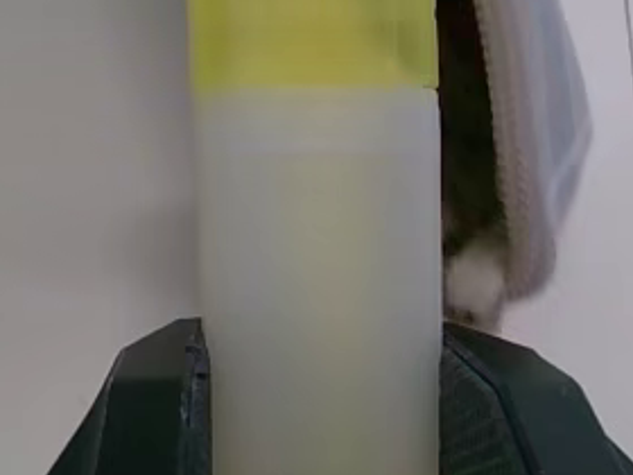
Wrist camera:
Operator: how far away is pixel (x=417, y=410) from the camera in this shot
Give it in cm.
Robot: The camera is separated from pixel (x=417, y=410) by 8.9 cm.
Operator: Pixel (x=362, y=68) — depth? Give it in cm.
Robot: From where the picture was taken, pixel (x=362, y=68) is about 8.8 cm away.
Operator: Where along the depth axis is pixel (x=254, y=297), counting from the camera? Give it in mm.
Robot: From the lens, pixel (x=254, y=297) is about 87 mm away.
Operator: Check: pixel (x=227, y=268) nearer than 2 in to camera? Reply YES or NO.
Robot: NO
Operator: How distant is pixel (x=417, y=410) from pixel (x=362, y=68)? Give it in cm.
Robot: The Euclidean distance from pixel (x=362, y=68) to pixel (x=417, y=410) measures 3.4 cm.
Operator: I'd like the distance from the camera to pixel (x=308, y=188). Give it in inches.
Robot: The camera sees pixel (x=308, y=188) at a depth of 3.4 in.
